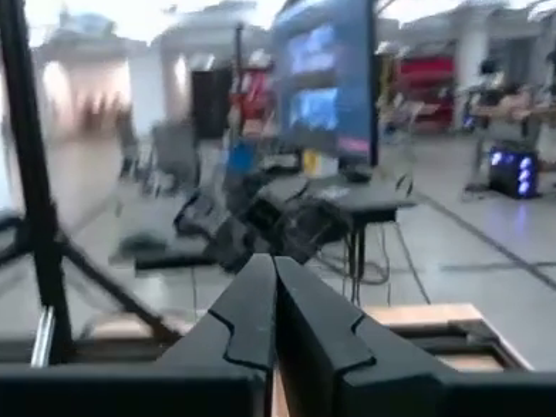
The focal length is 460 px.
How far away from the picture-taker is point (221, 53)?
4.898 m

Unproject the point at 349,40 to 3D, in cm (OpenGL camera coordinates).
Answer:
(15.6, 37.3, -104.1)

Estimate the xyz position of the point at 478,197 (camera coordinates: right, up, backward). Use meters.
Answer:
(2.044, 0.121, -4.985)

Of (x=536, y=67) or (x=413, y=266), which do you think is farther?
(x=536, y=67)

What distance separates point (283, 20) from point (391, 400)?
5.050ft

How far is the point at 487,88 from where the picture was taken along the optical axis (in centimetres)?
539.8

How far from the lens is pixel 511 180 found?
503.0 centimetres

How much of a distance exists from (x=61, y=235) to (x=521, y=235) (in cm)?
389.9

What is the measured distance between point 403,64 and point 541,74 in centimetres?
145.0

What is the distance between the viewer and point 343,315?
76 millimetres

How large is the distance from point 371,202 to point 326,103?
282 millimetres

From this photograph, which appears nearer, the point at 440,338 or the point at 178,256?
the point at 440,338

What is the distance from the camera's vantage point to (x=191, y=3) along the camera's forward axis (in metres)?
4.682

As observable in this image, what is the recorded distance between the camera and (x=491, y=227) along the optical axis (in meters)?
4.095

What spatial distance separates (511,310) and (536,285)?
1.459 feet

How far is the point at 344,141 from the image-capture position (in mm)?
1126

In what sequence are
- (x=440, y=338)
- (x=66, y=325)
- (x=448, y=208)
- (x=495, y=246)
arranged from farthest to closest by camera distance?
(x=448, y=208)
(x=495, y=246)
(x=440, y=338)
(x=66, y=325)

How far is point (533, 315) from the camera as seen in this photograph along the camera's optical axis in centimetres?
268.9

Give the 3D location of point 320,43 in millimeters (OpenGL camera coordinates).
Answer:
(107, 422, -1190)

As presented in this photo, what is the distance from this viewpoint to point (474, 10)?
516.9 centimetres

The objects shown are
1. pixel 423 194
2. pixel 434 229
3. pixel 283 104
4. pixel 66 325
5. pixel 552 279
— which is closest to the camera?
pixel 66 325

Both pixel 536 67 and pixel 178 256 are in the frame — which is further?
pixel 536 67

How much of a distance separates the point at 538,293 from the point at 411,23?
3.401 metres
